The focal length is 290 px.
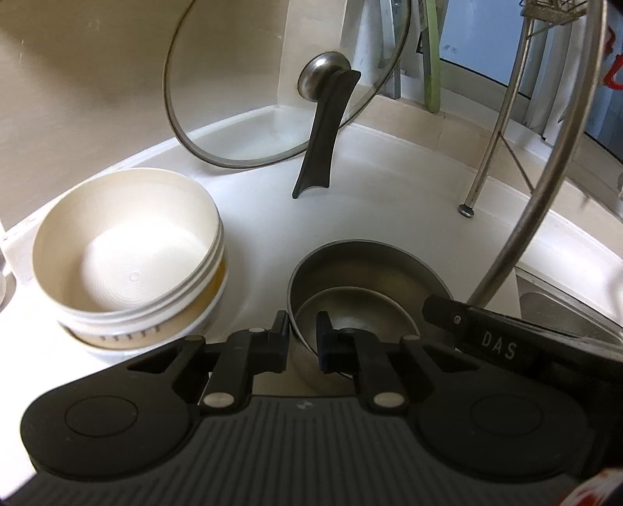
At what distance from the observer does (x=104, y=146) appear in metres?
0.23

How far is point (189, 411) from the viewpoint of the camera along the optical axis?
0.06 meters

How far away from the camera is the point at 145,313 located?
108mm

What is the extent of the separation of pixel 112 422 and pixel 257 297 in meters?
0.19

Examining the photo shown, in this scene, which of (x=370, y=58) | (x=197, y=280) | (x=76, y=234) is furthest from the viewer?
(x=370, y=58)

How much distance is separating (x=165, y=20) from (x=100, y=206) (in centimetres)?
21.6

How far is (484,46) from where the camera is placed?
1.277ft

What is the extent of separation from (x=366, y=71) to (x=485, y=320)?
0.51 meters

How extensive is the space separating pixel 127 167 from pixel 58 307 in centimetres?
21.5

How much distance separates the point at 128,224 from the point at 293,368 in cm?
16.0

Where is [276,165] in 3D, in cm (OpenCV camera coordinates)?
(-4.0, -12.2, 41.7)

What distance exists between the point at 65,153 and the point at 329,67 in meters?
0.27

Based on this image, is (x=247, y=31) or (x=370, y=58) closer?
(x=247, y=31)

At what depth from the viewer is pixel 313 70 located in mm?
254

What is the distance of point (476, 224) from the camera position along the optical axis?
38.0cm

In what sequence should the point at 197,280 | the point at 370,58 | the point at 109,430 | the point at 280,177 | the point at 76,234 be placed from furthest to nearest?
the point at 370,58
the point at 280,177
the point at 76,234
the point at 197,280
the point at 109,430

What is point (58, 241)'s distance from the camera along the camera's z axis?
0.13 metres

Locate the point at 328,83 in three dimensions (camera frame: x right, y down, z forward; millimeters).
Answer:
(25, -167, 263)

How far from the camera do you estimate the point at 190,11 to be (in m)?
0.15

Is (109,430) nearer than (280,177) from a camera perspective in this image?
Yes

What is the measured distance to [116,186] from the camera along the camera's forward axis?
6.50 inches

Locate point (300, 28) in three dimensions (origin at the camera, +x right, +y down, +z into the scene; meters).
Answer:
(-0.005, -0.367, 0.385)

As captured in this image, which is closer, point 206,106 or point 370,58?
point 206,106
